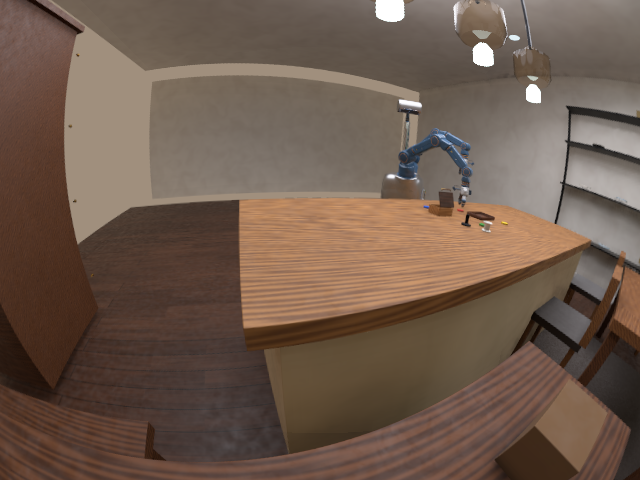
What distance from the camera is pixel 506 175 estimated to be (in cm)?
357.9

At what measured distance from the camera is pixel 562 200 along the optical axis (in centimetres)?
252.5

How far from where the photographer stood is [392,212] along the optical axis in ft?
4.14

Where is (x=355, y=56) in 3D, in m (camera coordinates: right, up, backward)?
(0.695, 3.591, -3.850)

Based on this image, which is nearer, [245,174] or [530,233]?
[530,233]

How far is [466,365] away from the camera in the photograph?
0.90m

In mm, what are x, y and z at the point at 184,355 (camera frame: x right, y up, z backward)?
(-862, -735, -1282)

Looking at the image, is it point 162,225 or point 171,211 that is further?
point 171,211

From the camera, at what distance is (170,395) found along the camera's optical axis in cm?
98.2

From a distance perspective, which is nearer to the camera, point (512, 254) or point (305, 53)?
point (512, 254)

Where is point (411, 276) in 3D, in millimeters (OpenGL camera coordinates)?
(237, -95, -603)

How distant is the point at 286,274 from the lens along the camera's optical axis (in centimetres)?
58.3

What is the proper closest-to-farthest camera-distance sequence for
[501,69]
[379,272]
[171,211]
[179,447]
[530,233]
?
[379,272] → [179,447] → [530,233] → [501,69] → [171,211]

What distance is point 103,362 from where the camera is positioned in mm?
1019

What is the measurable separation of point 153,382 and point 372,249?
140.7 cm

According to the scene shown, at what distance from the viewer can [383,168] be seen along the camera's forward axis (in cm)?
741.0

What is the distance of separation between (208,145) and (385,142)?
5204mm

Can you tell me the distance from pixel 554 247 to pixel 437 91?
569.6 centimetres

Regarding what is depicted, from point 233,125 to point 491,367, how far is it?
6.76 m

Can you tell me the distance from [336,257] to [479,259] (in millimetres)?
506

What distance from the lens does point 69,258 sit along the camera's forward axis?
109.3cm

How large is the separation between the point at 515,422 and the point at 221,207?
5.27 m

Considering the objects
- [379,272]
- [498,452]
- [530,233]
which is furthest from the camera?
[530,233]
